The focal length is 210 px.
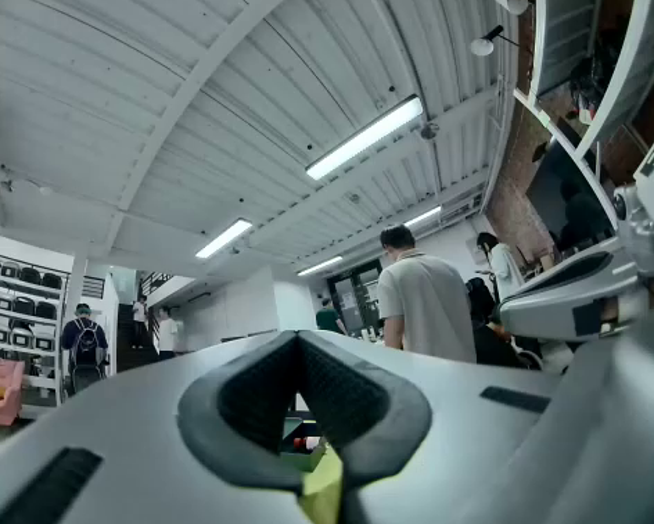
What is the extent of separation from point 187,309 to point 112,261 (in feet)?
10.107

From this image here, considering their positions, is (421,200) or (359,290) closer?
(421,200)

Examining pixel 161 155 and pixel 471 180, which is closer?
pixel 161 155

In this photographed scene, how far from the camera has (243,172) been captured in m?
2.018

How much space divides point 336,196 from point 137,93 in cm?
233.8

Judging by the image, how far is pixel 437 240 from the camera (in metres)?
5.256

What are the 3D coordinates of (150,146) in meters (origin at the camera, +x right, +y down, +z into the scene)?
(-1.428, -0.917, 1.174)

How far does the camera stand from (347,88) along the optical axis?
1422 mm

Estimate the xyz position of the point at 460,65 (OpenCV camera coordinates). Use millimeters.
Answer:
(1400, -1806, 1369)

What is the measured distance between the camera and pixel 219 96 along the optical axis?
1159 mm

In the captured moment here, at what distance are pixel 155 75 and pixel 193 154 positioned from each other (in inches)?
32.48

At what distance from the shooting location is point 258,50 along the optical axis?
94.4cm

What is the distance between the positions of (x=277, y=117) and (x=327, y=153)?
552 millimetres

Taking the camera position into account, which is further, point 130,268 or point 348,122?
point 130,268

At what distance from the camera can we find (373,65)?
1.269 metres

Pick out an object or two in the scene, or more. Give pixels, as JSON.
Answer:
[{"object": "bottle", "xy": [304, 442]}, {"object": "cloth", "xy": [324, 492]}]

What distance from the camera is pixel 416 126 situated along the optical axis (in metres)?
2.055

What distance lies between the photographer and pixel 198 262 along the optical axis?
372.5 centimetres
